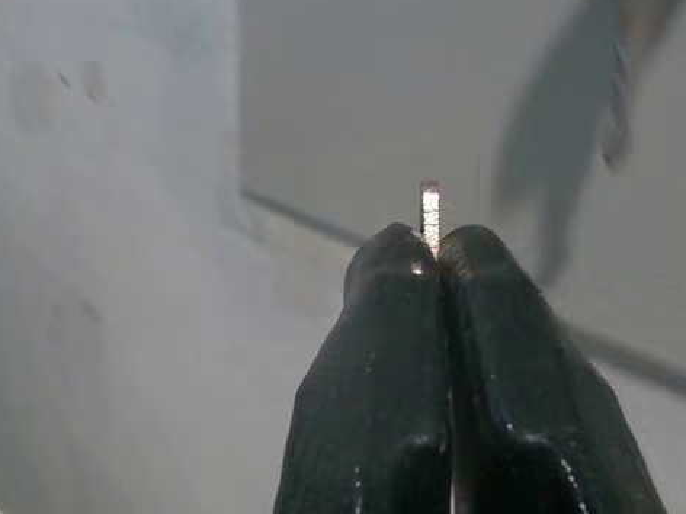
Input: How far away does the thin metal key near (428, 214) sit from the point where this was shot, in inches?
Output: 4.4 in.
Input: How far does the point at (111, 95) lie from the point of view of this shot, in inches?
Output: 13.5 in.
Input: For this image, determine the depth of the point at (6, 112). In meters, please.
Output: 0.478 m.
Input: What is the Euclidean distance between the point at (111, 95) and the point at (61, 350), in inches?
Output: 12.9 in.
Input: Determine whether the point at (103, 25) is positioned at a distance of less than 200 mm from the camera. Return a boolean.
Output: False
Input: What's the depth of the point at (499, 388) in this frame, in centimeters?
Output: 6.2 cm.
